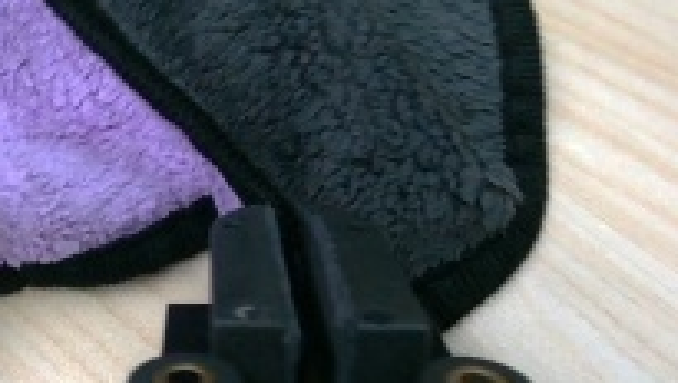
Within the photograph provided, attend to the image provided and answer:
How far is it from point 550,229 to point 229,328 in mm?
75

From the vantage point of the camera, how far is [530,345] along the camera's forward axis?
11.9cm

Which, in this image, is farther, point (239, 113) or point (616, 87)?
point (616, 87)

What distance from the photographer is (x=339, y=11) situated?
108 millimetres

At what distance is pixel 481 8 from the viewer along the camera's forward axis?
12.0 cm

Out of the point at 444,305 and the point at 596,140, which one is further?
the point at 596,140

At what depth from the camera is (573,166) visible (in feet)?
0.445

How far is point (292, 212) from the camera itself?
0.321 ft

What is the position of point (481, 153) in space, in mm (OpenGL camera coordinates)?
(19, 5, -105)

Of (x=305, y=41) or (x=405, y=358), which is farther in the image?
(x=305, y=41)

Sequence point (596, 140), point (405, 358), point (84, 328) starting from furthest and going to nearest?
point (596, 140)
point (84, 328)
point (405, 358)

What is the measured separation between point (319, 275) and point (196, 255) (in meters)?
0.022

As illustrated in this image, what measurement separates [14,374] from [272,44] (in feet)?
0.211

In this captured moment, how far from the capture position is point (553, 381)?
117mm

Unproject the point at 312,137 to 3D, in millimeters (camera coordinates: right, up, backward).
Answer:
(-4, 8, -103)

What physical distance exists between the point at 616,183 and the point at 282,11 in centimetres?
6.8

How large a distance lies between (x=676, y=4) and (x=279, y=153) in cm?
9.6

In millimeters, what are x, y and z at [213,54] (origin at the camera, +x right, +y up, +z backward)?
(-19, 20, -106)

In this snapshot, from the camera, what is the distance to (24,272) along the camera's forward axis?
0.302ft

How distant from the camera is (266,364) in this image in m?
0.070

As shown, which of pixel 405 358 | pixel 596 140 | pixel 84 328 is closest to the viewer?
pixel 405 358

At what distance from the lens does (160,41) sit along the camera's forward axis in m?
0.106

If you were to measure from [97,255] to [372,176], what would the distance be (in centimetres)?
3.9
